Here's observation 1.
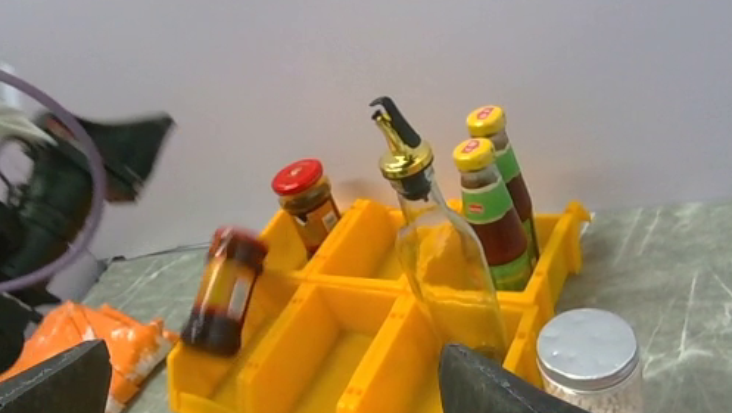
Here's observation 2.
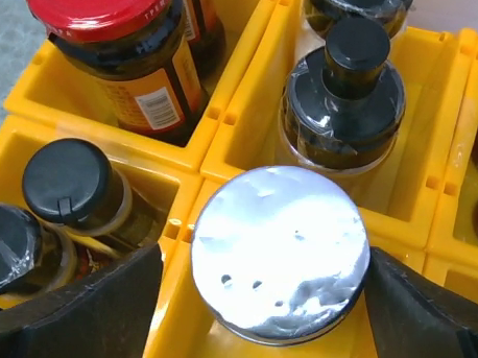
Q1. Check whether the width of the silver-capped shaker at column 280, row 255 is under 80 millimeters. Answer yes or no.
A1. Yes.

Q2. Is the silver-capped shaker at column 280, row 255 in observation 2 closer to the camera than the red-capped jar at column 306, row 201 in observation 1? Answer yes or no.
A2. Yes.

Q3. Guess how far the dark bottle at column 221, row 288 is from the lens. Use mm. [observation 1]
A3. About 607 millimeters.

